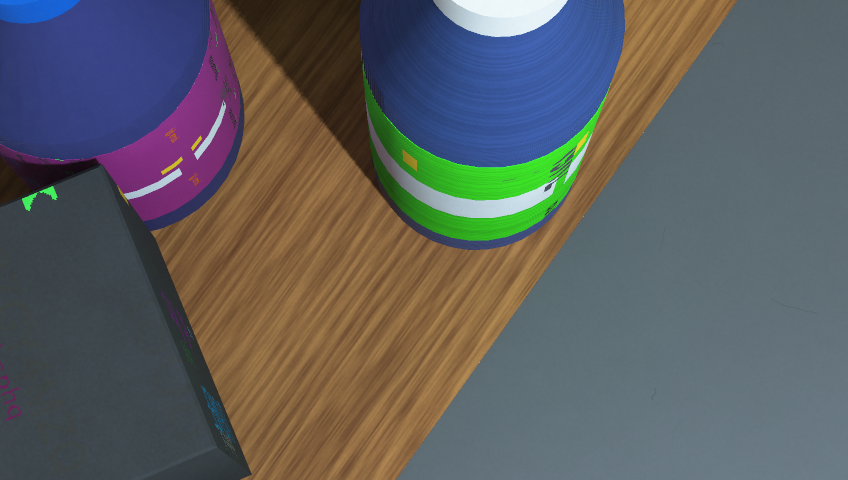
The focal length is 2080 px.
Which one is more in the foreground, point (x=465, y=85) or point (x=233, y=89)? point (x=465, y=85)
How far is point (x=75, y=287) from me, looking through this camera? 45.2cm
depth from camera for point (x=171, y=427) 44.7cm
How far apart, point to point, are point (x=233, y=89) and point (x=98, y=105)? 8.8cm
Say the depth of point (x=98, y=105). 43.8cm
